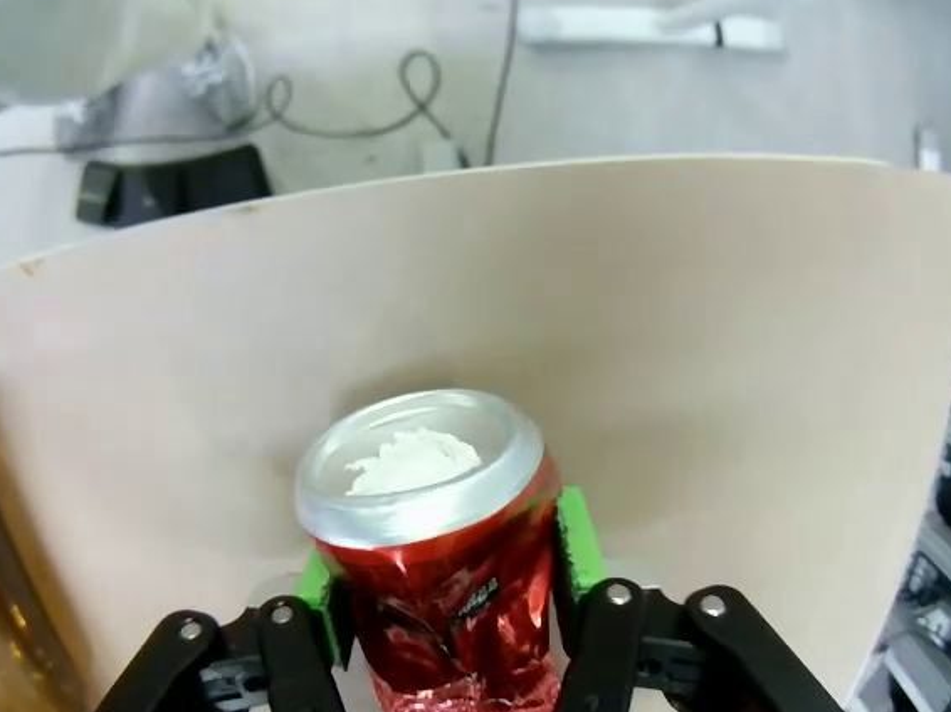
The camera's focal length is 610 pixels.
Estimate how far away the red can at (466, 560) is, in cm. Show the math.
True size ≈ 4.5 cm
Edges: (328, 560), (551, 560)
Size in the image = 551 − 328 = 223 px
Depth = focal length × true size / size in the image = 610 × 4.5 / 223 = 12.3 cm
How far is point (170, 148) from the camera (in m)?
0.80
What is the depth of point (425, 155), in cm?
83.1
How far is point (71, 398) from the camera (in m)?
0.13
